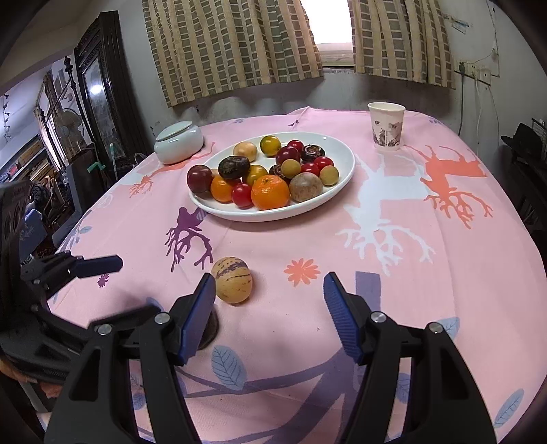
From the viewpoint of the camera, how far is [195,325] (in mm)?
81

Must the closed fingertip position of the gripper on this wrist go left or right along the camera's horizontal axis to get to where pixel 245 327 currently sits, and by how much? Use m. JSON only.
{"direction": "left", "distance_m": 0.022}

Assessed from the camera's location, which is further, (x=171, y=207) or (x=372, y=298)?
(x=171, y=207)

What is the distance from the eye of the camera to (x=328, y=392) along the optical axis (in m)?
0.110

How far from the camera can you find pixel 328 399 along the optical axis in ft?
0.348

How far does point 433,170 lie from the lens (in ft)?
0.817

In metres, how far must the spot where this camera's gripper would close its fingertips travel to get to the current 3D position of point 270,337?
0.062

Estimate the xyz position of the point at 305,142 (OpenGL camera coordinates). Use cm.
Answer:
(6.5, 15.2, -37.2)

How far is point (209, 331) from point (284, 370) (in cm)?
7.3

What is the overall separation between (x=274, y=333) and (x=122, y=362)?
0.125m

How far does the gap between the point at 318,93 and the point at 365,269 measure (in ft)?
3.176

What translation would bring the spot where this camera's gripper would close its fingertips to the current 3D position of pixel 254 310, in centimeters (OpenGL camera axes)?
(-1.5, -4.1, -4.5)

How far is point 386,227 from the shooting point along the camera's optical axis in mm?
207

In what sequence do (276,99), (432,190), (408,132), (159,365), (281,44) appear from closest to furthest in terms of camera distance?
1. (159,365)
2. (432,190)
3. (408,132)
4. (281,44)
5. (276,99)

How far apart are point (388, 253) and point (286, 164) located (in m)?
0.163

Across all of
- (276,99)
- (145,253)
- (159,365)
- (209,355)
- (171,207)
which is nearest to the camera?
(159,365)

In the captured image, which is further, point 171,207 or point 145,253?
point 171,207

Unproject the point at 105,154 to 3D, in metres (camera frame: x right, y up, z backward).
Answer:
(-1.389, 0.577, -1.290)

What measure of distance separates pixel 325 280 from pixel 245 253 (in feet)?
0.401

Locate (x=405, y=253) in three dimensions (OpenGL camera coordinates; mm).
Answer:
(134, -30, -177)

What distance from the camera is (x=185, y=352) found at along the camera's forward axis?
0.063 metres

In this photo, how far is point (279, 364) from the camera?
13.5cm

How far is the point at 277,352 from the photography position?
0.143 metres

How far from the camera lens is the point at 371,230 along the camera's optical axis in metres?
0.210

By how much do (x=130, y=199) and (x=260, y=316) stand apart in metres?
0.402

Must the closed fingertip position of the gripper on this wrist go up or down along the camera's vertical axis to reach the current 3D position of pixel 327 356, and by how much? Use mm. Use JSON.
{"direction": "down", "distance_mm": 64}
